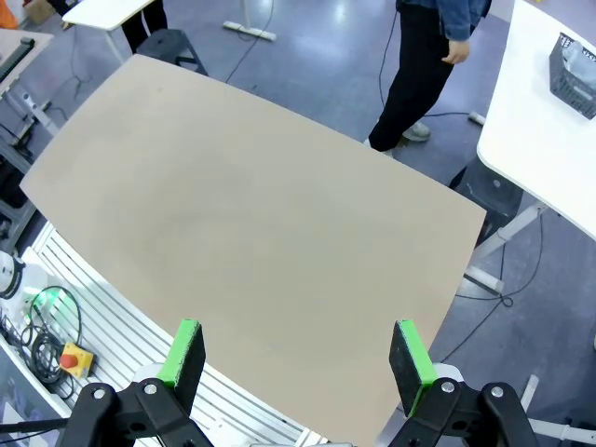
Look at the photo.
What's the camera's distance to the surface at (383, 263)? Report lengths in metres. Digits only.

0.673

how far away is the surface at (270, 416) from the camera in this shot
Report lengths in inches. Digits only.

27.2

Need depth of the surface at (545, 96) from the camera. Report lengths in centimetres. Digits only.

84.9

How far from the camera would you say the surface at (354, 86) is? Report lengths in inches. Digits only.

79.1

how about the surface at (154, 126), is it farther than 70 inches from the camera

No.

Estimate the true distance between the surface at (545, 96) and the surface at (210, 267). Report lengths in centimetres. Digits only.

115.0

